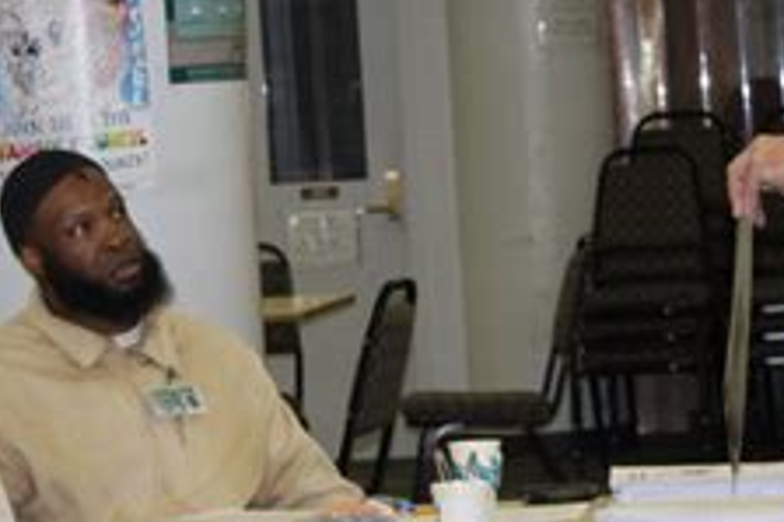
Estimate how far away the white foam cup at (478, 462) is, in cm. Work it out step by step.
Endpoints: (448, 461), (504, 461)
Physical size ≈ 7.9 cm
Size in the image = 504 − 448 = 56 px
Focal length ≈ 2690 px
Depth = focal length × physical size ÷ size in the image = 2690 × 7.9 ÷ 56 = 379.5 cm
